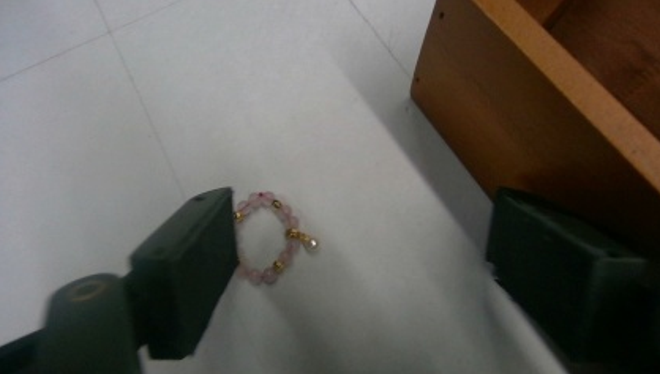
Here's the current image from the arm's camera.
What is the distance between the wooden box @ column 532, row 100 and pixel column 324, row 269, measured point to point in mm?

Close to 72 millimeters.

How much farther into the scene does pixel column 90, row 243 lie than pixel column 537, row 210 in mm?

41 millimeters.

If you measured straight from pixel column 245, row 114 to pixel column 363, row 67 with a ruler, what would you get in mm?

Roughly 48 millimeters.

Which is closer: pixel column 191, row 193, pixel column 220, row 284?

Pixel column 220, row 284 sits closer.

